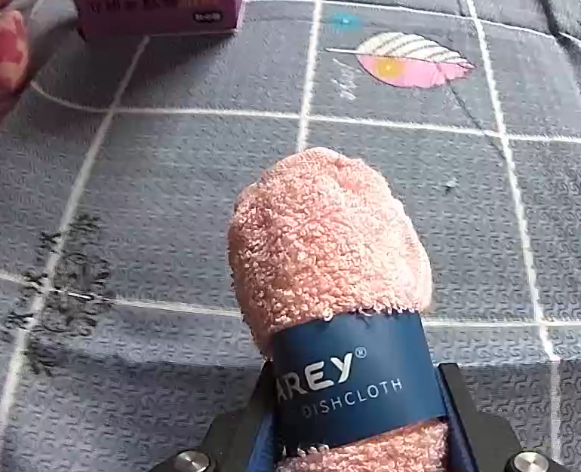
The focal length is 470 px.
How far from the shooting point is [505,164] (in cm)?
21.0

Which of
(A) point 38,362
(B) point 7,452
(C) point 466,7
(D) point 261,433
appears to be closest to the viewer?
(D) point 261,433

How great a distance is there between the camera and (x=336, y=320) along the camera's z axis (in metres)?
0.094

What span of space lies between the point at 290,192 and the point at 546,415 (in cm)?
13.0

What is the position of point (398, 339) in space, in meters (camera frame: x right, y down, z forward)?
(0.023, 0.022, 0.094)

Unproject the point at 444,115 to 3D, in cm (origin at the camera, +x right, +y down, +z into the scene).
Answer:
(7.8, -6.3, 22.6)

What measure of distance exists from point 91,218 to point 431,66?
196 millimetres

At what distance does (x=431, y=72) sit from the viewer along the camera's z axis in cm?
24.2

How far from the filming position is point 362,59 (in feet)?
0.806

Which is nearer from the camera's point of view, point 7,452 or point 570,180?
point 7,452

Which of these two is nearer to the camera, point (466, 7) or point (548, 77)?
point (548, 77)

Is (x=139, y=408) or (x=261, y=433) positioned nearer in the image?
(x=261, y=433)

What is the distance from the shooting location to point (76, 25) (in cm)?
25.3

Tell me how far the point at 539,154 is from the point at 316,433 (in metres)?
0.194

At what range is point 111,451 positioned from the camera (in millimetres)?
146

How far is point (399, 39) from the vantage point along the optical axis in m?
0.255

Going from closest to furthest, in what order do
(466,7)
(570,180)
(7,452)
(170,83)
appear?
(7,452), (570,180), (170,83), (466,7)

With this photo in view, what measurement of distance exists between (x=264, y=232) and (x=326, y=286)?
2.1 cm

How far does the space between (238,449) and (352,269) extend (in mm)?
45

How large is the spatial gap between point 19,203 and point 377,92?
188 millimetres

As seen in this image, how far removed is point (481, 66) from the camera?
24.5 cm

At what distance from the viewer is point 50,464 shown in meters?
0.134

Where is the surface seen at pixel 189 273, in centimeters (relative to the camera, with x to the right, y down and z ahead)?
(-4.1, 1.5, 18.4)
